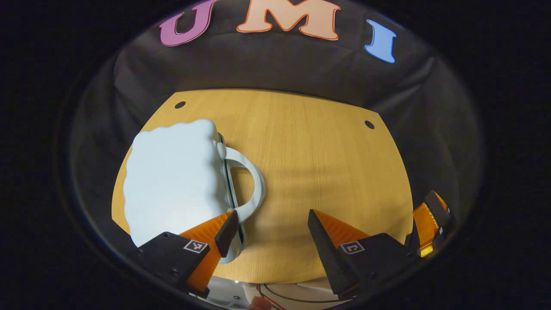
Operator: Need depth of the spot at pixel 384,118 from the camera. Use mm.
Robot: 556 millimeters
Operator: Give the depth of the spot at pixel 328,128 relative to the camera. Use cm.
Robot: 45.2 centimeters
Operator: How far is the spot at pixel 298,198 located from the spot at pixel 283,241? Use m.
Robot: 0.124 meters
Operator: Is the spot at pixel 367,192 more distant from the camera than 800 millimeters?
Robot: No
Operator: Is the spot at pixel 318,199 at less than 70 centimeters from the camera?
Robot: Yes
